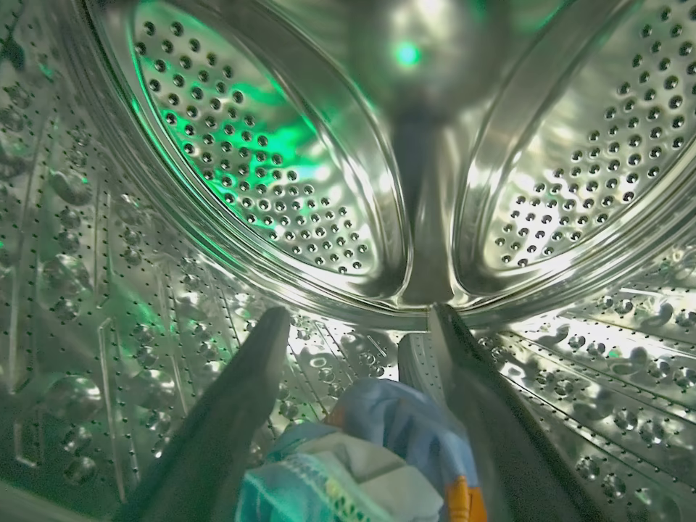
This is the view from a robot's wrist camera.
camera-to-point at [291, 22] distance:
0.246 meters.
which nearer the point at [43, 64] vs the point at [253, 212]:
The point at [43, 64].
the point at [67, 315] / the point at [415, 62] distance:
0.285 meters.
camera-to-point at [472, 79] distance:
0.244 meters.
measured distance the point at [472, 79] to the point at [43, 64]:
0.301 meters.
depth of the point at [67, 315]:
0.234 meters.
